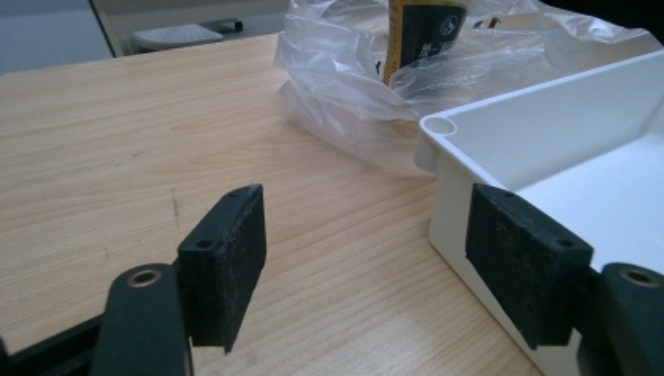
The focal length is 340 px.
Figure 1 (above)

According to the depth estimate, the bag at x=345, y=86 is 20 cm from the camera.
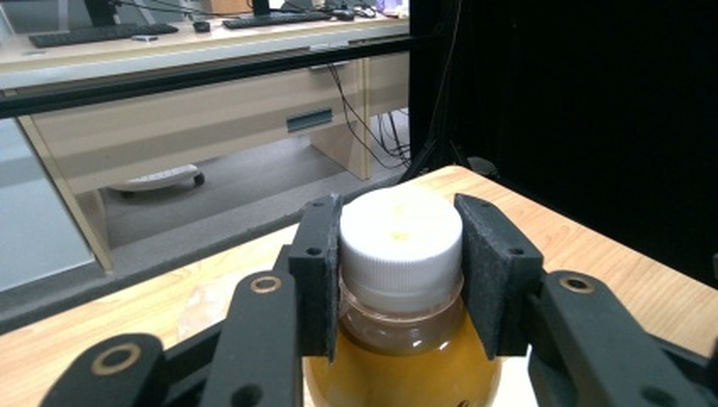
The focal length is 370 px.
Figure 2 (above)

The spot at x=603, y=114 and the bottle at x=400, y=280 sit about 147 cm from each other.
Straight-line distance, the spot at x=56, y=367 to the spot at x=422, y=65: 142 cm.
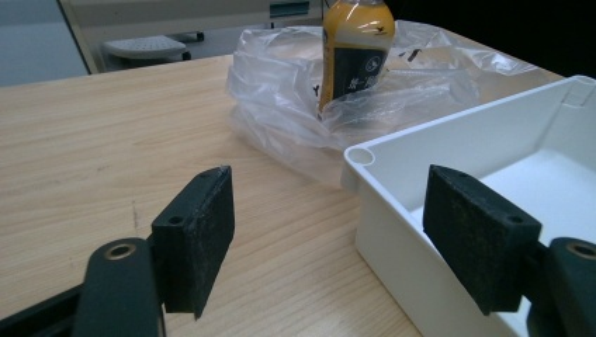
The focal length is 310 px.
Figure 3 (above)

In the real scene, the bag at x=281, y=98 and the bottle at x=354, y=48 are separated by 7 cm, point to point.
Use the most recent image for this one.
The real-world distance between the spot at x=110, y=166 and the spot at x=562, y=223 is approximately 40 cm.
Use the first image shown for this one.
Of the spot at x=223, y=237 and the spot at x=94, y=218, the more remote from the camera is the spot at x=94, y=218.
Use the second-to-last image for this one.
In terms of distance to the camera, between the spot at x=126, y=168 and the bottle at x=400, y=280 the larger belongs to the spot at x=126, y=168.
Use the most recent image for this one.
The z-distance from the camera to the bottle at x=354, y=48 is 23 cm.
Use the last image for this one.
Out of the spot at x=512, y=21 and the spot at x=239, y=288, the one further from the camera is the spot at x=512, y=21.
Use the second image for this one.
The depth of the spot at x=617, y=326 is 5 cm.
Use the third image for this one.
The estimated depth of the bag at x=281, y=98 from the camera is 22 cm.
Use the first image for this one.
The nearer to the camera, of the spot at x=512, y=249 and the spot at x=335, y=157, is the spot at x=512, y=249.
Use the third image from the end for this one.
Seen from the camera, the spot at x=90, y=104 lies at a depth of 33 cm.
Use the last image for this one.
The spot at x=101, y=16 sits 114 cm from the camera.
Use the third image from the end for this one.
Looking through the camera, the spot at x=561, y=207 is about 24 cm away.
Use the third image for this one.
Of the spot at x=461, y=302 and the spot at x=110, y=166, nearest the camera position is the spot at x=461, y=302.
